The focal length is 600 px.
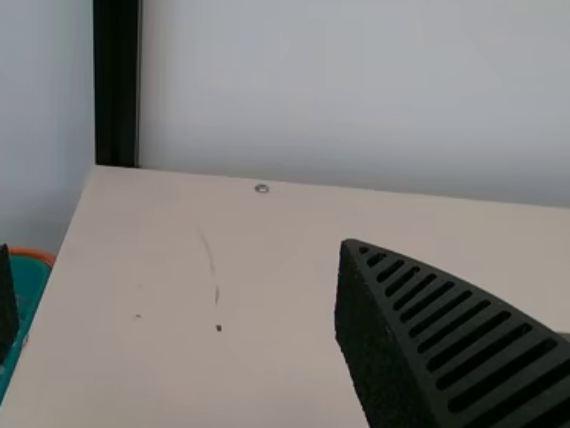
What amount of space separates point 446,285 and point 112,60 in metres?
0.462

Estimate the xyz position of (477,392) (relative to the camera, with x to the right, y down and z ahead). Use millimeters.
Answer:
(28, 26, 89)

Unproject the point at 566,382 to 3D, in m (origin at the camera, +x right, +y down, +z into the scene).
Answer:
(0.039, 0.024, 0.087)

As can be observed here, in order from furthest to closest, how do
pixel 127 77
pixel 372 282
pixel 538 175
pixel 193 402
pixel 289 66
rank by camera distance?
pixel 538 175 → pixel 289 66 → pixel 127 77 → pixel 193 402 → pixel 372 282

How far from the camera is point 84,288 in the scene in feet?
1.361

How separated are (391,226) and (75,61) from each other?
13.07 inches

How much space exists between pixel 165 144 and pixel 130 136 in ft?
0.186

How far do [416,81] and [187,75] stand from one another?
223 millimetres

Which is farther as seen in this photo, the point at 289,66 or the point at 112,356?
the point at 289,66

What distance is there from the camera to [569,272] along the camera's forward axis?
553mm

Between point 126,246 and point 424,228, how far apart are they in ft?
0.908

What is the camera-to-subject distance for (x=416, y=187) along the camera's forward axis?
2.198 feet

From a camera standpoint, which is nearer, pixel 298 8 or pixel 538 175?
pixel 298 8

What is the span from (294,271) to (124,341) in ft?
0.508

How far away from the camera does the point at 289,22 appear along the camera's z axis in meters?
0.560

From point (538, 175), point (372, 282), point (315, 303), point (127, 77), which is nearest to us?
point (372, 282)

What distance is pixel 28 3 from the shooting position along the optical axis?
0.516 m

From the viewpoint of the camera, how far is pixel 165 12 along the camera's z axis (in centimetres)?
54.0

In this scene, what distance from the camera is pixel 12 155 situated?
23.15 inches

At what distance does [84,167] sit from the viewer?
604 millimetres

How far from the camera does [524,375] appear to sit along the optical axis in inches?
3.52

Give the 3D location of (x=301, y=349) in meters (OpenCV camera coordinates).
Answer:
(0.011, 0.093, 0.408)
